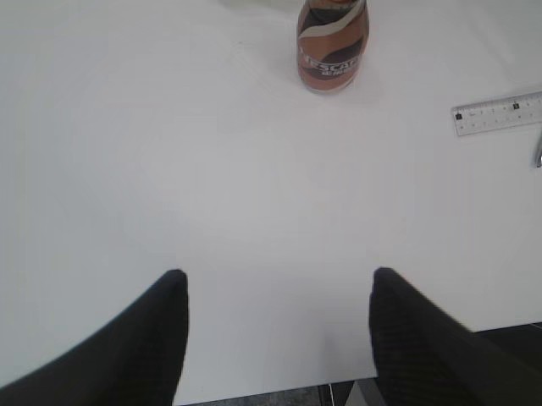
If the camera image is displayed rotated a half-turn, which side, right or left, would the ruler at [518, 110] be on relative to the coffee bottle at [332, 25]?
1. left
2. right
Answer:
1
A scanner reads this picture one horizontal line at a time, beginning with the bottom line. Which of the ruler at [518, 110] or the coffee bottle at [332, 25] does it reach first?
1. the coffee bottle
2. the ruler
Answer:
2
If this image were mirrored left-to-right, would the coffee bottle at [332, 25] then be to the left or right of the ruler at [518, 110]?
1. left
2. right
Answer:
2
